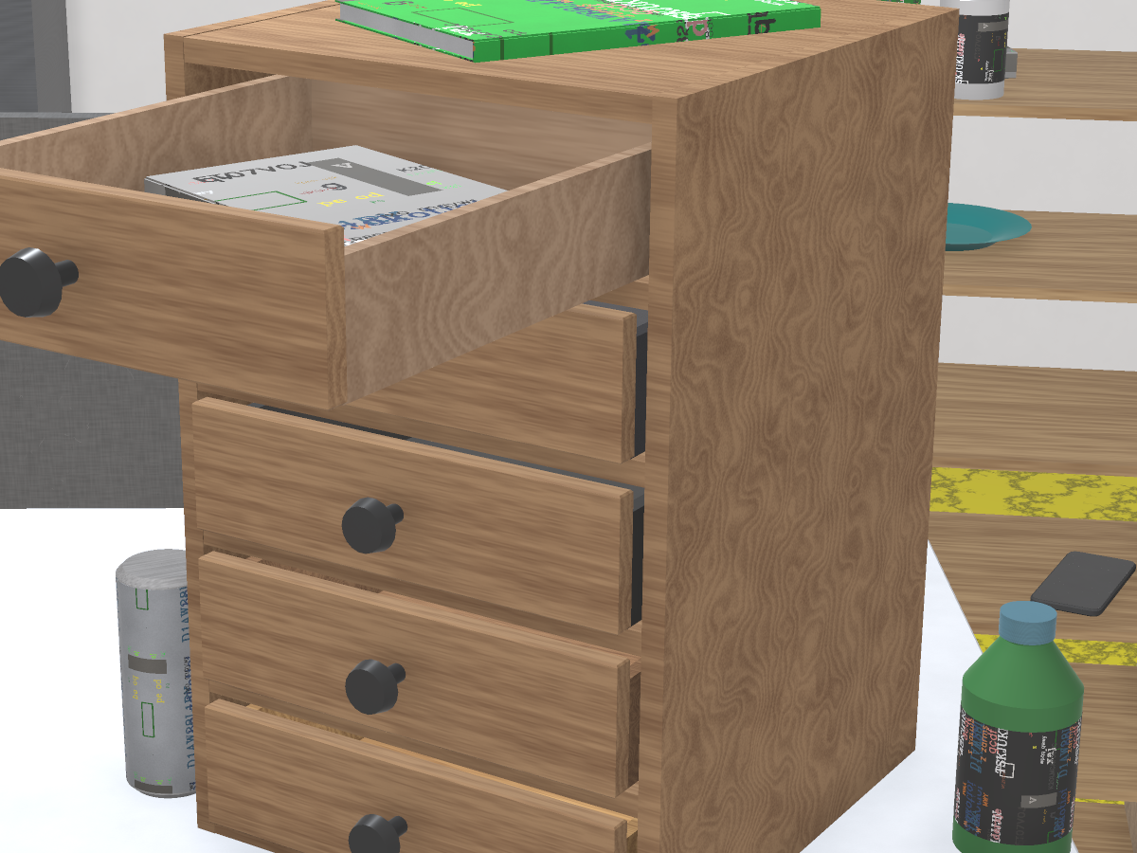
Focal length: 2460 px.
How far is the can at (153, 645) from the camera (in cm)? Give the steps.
Physical span ≈ 14.0 cm
Edges: (150, 551), (160, 797)
Apparent span = sqrt((160 - 150)^2 + (797 - 551)^2) = 246 px
Distance = focal length * physical span / apparent span = 2460 * 14.0 / 246 = 140.0 cm
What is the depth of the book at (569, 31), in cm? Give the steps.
Physical span ≈ 21.1 cm
Edges: (369, 31), (787, 31)
Apparent span = 787 - 369 = 418 px
Distance = focal length * physical span / apparent span = 2460 * 21.1 / 418 = 124.2 cm
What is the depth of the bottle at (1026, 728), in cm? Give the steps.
Physical span ≈ 6.4 cm
Edges: (959, 724), (1080, 732)
Apparent span = sqrt((1080 - 959)^2 + (732 - 724)^2) = 121 px
Distance = focal length * physical span / apparent span = 2460 * 6.4 / 121 = 130.1 cm
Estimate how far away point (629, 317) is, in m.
1.11
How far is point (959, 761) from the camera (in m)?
1.34
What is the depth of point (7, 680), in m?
1.55
